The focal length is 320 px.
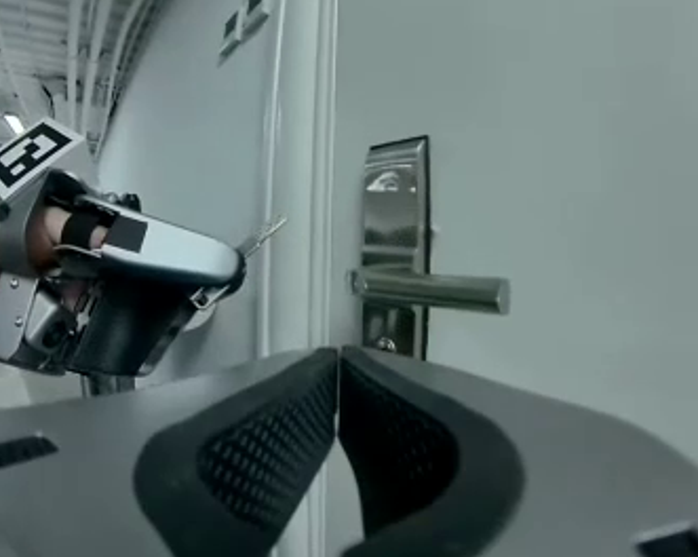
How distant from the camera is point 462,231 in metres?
0.25

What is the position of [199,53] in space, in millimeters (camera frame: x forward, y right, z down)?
(689, -426, -606)

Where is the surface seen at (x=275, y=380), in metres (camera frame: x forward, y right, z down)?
(0.086, -0.019, 0.028)

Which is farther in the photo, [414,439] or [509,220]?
[509,220]

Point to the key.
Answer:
(264, 235)

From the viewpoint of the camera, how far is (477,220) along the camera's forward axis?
24.4 centimetres

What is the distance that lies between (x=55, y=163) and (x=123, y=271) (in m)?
0.08

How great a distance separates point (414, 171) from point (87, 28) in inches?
95.05

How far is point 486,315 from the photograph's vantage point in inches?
9.82

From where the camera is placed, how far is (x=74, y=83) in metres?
1.83

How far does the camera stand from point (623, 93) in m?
0.15

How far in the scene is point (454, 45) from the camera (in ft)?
0.75

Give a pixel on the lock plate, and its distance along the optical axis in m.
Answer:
(395, 228), 0.288 m

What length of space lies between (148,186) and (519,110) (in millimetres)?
1286

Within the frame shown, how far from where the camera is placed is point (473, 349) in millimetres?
260

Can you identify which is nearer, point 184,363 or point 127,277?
point 127,277

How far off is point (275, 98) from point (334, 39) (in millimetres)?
114

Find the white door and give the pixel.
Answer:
(669, 117)

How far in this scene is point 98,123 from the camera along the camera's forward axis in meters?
2.82

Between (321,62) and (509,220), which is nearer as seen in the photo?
(509,220)
